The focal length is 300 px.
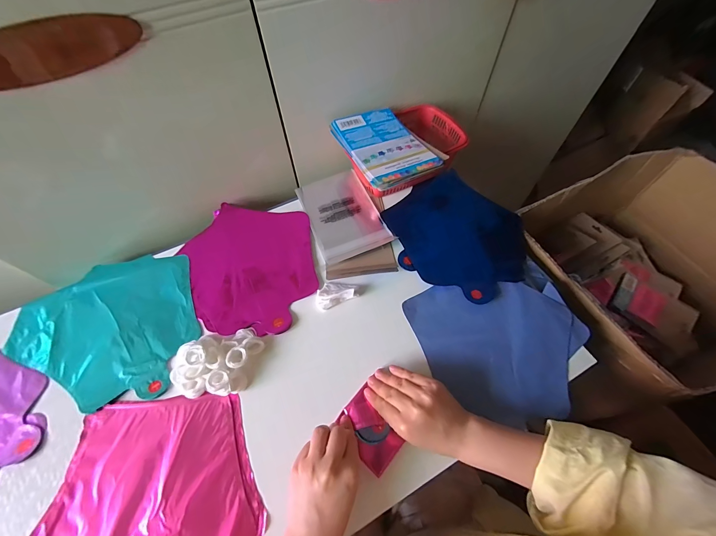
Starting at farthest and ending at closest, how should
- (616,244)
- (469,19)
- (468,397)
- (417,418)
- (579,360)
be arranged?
(616,244), (469,19), (579,360), (468,397), (417,418)

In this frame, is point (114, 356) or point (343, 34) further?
point (343, 34)

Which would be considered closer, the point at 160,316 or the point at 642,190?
the point at 160,316

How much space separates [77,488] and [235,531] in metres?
0.197

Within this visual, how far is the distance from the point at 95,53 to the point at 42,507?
0.514 metres

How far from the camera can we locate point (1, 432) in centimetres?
38.2

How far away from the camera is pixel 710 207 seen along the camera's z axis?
0.668m

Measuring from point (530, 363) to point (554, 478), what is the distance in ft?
0.489

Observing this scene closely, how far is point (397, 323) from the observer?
44.6 cm

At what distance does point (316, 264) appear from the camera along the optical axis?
0.498 meters

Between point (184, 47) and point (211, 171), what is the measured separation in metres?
0.228

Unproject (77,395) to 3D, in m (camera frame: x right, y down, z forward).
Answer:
(-0.376, 0.170, 0.402)

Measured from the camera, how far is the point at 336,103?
664mm

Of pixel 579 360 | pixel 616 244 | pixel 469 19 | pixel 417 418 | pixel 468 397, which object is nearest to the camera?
pixel 417 418

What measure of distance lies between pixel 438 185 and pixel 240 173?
443 millimetres

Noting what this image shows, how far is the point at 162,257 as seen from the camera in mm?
520

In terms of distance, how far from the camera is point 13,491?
352 millimetres

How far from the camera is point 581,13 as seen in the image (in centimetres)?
84.7

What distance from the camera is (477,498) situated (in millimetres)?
447

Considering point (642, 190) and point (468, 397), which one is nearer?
point (468, 397)

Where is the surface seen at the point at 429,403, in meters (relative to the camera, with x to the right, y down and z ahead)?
(0.079, 0.150, 0.331)

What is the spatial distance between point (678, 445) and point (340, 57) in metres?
1.062

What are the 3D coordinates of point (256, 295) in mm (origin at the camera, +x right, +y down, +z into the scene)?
(-158, 43, 469)
